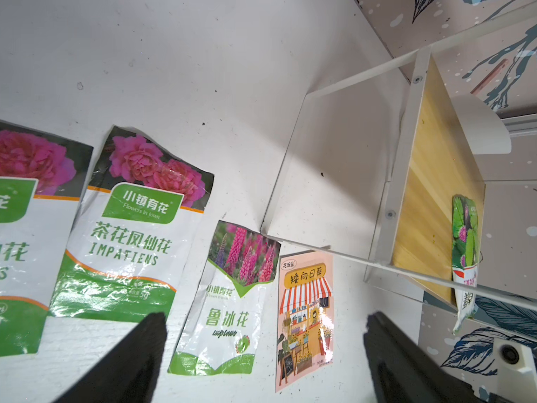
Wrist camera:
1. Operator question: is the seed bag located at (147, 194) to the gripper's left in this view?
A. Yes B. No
A. Yes
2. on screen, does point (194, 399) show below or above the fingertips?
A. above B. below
B. below
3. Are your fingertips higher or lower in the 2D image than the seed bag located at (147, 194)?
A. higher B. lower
B. lower
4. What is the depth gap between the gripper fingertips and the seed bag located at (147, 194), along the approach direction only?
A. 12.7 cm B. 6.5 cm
A. 12.7 cm
